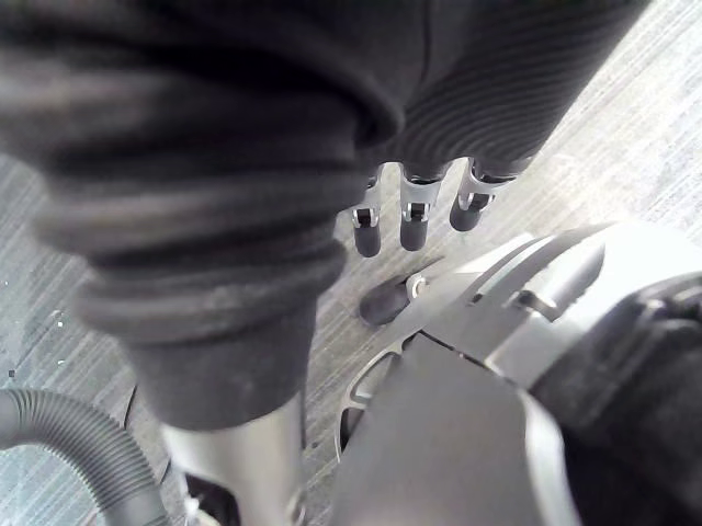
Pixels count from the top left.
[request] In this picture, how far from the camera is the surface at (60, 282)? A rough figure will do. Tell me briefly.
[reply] 0.69 meters, roughly.
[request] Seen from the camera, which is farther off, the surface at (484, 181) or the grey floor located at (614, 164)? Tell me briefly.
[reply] The grey floor located at (614, 164).
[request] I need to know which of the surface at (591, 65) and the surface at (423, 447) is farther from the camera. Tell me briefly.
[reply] the surface at (423, 447)
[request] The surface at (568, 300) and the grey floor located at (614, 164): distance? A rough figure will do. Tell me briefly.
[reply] Best guess: 0.57 meters.
